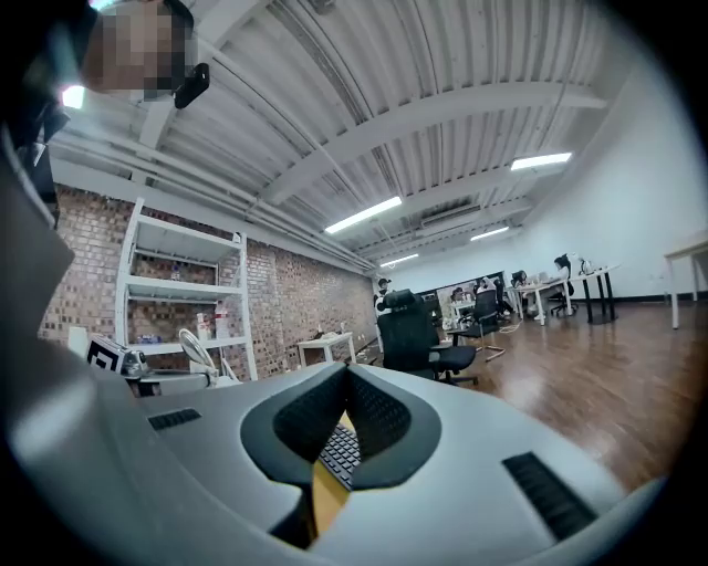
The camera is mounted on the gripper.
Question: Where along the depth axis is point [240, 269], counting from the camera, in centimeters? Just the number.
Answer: 133.0

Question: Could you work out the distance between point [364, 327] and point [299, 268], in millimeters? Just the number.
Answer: 2694

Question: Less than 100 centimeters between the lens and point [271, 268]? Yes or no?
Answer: No

